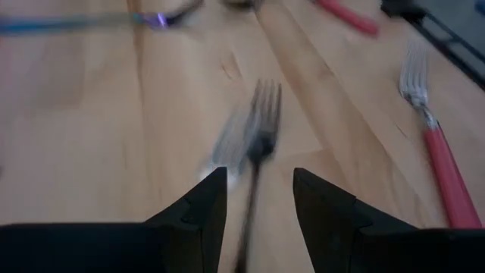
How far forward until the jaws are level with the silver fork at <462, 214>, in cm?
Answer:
4cm
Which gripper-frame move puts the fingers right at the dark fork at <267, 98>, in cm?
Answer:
1cm to the right / 1cm up / 12cm forward
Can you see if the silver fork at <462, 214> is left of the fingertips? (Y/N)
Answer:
N
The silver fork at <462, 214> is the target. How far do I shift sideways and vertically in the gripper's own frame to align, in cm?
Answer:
14cm to the right / 5cm down
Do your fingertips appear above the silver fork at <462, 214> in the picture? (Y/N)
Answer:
Y
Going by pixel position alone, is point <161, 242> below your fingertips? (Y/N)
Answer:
Y
